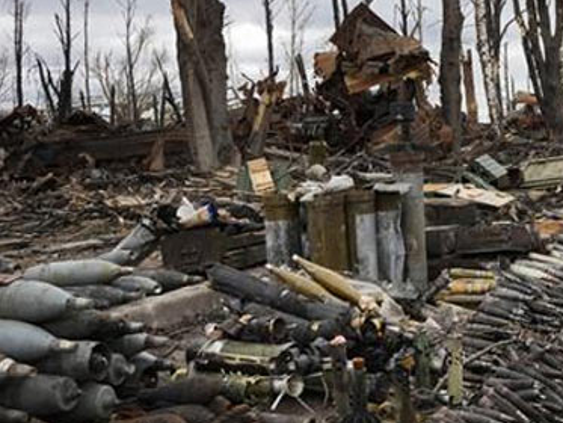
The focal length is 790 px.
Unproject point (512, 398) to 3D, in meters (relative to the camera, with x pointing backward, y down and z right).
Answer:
(-4.09, 0.98, 1.21)

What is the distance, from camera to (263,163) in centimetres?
1059

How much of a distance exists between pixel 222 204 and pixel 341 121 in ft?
32.7

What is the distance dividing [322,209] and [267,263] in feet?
2.49

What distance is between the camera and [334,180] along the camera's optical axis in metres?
6.92

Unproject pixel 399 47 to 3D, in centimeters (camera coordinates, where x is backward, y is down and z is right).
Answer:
(-1746, -367, 264)

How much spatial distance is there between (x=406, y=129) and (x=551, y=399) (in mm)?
3541

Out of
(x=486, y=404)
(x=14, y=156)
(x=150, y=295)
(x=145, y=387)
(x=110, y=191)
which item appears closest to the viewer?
(x=486, y=404)

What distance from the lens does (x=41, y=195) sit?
14.2 meters

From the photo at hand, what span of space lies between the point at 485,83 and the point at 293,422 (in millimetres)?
19359

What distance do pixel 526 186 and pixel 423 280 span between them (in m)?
6.88

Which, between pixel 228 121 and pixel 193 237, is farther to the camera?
pixel 228 121

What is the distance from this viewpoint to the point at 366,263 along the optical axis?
6.58 m

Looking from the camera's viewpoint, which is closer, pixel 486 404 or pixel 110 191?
pixel 486 404

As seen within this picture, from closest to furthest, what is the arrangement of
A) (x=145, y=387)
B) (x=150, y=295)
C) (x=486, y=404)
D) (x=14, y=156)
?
1. (x=486, y=404)
2. (x=145, y=387)
3. (x=150, y=295)
4. (x=14, y=156)

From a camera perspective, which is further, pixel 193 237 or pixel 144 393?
pixel 193 237

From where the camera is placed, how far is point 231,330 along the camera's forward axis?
17.1 ft

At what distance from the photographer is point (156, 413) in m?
4.28

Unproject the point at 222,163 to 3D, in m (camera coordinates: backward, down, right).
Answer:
(-15.06, -0.90, -1.09)

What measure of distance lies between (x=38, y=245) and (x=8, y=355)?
6495 mm

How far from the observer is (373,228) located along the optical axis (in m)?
6.56

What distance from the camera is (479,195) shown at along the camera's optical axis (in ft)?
31.7

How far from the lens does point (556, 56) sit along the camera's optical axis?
18.8 m
